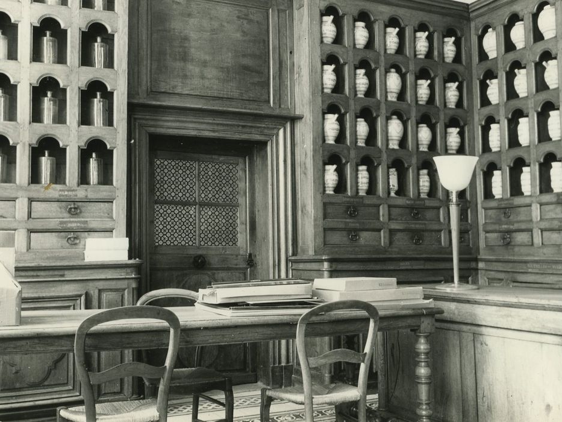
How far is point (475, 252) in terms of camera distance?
17.6ft

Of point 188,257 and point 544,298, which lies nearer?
point 544,298

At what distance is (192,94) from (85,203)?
3.94 feet

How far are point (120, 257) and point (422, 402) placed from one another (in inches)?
80.6

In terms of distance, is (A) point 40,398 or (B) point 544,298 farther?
(A) point 40,398

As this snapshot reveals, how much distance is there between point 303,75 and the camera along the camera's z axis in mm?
4924

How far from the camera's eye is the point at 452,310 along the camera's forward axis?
3.37m

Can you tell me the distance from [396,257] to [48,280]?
2.58m

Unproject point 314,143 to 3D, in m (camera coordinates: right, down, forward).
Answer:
(0.26, -0.52, 4.84)

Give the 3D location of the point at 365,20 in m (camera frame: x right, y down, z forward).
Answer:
(0.70, -1.59, 5.23)

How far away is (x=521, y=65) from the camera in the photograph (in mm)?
5054

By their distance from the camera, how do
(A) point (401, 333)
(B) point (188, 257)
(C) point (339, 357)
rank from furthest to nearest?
(B) point (188, 257)
(A) point (401, 333)
(C) point (339, 357)

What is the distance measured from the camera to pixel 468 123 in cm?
545

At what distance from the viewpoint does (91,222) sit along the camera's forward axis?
3.98 meters

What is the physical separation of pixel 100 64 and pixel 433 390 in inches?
114

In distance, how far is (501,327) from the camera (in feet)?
10.1

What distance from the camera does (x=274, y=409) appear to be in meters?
4.12

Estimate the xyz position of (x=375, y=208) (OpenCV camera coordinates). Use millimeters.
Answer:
(758, -17, 5035)

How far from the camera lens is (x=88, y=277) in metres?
3.82

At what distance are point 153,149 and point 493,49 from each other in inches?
116

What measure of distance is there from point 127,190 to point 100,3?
126 cm

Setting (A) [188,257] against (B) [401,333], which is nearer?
(B) [401,333]

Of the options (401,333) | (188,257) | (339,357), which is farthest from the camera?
(188,257)
